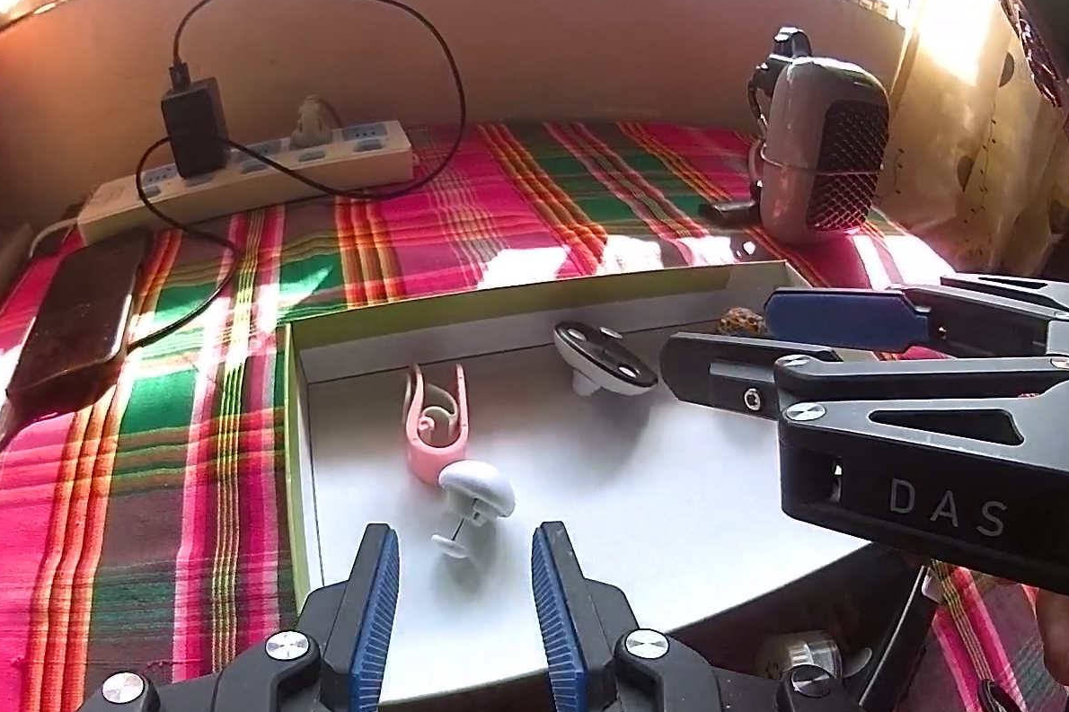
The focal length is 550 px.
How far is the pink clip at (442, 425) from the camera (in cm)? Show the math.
Actual size: about 2.3 cm
Opposite edges: (404, 425), (468, 425)
Size in the image = 468 - 404 = 64 px
Depth = focal length * actual size / size in the image = 550 * 2.3 / 64 = 19.8 cm
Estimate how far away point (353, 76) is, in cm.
41.2
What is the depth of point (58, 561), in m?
0.168
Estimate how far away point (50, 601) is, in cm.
15.5
